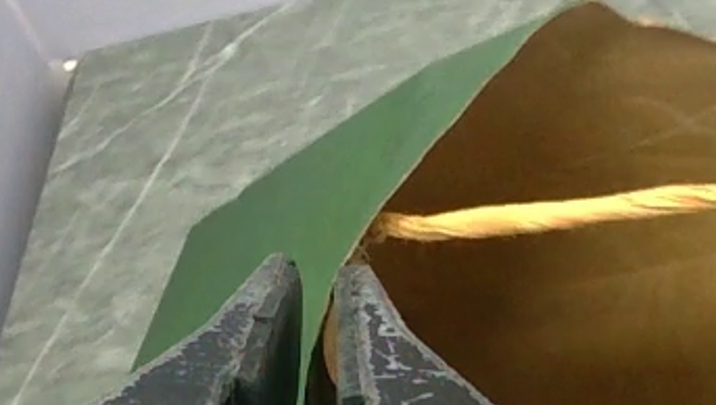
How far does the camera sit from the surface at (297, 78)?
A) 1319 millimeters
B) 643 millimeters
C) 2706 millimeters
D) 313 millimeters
B)
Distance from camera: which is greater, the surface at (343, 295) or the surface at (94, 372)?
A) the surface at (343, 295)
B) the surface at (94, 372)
B)
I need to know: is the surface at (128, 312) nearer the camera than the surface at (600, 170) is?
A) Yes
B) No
B)
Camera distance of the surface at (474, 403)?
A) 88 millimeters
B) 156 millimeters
A)
